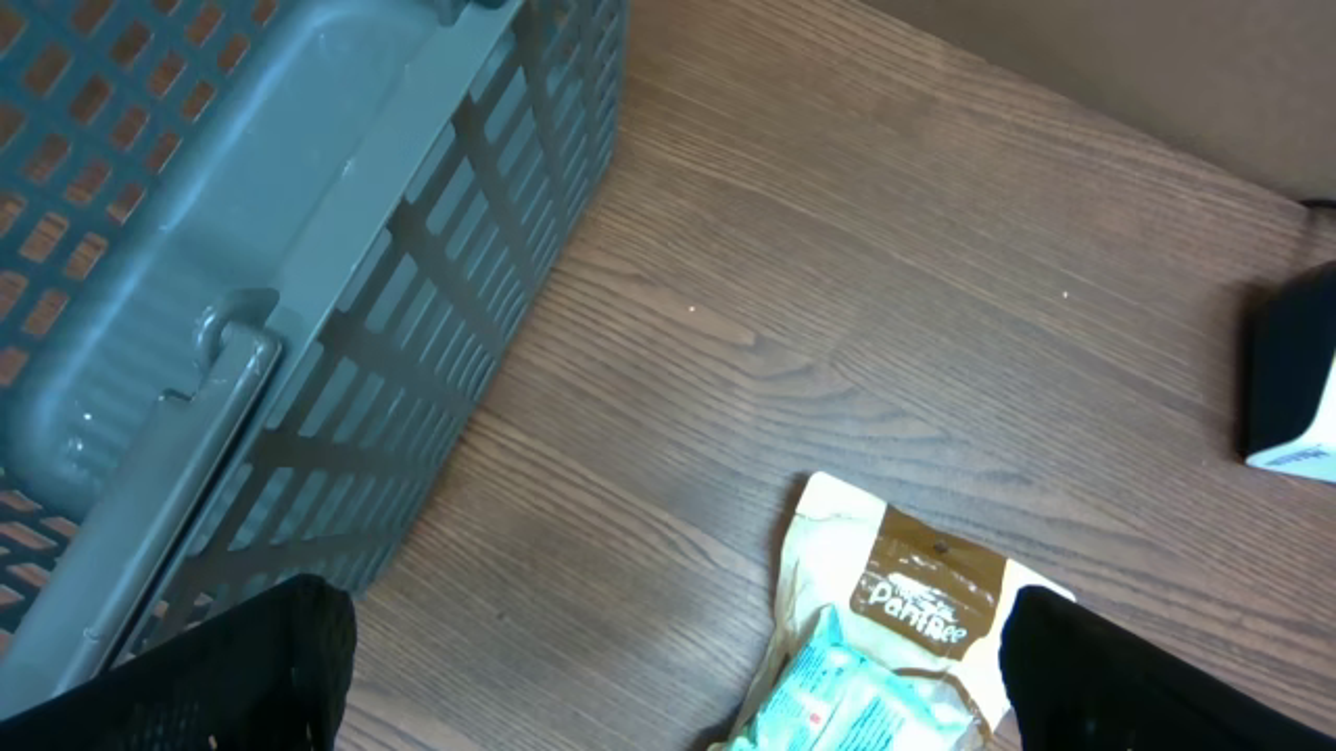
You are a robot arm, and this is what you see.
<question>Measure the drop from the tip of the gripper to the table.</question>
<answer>12.2 in.</answer>
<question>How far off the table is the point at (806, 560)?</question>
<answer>1.4 in.</answer>
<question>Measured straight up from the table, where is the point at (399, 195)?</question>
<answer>9.7 in.</answer>
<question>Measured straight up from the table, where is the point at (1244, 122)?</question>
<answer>1.4 in.</answer>
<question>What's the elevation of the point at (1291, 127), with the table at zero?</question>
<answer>1.8 in.</answer>
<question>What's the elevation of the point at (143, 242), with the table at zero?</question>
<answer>1.2 in.</answer>
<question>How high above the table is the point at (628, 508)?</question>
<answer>0.0 in.</answer>
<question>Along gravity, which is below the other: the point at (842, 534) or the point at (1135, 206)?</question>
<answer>The point at (1135, 206).</answer>
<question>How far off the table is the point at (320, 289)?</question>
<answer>9.8 in.</answer>
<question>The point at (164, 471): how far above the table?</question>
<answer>10.2 in.</answer>
